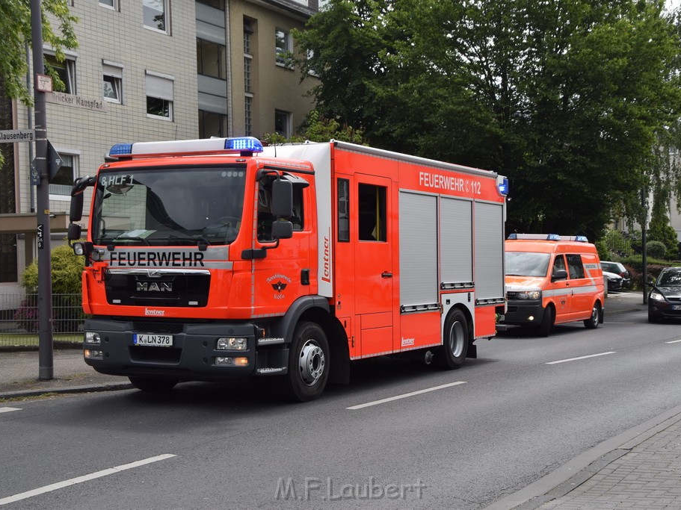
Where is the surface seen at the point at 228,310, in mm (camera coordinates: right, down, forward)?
(-1142, 563, 8848)

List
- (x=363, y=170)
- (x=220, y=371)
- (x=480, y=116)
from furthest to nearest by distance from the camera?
1. (x=480, y=116)
2. (x=363, y=170)
3. (x=220, y=371)

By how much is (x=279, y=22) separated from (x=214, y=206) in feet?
84.0

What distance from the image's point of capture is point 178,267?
354 inches

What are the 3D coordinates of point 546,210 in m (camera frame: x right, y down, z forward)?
(6.63, -1.42, 27.92)

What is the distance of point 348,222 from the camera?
1041 cm

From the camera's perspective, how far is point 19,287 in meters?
21.6

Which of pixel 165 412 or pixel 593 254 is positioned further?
pixel 593 254

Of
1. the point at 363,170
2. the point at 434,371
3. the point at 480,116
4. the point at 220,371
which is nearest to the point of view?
the point at 220,371

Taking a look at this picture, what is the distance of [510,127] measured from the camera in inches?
1078

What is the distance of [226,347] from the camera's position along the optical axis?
886 cm

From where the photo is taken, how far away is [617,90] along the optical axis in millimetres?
26371

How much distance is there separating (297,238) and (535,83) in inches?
737

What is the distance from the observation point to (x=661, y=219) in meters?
59.2

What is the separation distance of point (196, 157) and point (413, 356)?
4813mm

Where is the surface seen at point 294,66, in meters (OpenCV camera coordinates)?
(-1.78, -7.35, 33.89)

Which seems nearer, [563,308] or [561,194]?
[563,308]

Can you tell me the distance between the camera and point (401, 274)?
11.6 meters

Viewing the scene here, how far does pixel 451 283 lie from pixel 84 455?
7.03 m

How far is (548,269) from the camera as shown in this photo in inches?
806

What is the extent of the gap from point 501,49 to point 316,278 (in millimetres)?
19088

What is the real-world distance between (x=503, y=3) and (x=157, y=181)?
20136mm

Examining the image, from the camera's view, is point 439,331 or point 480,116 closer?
point 439,331
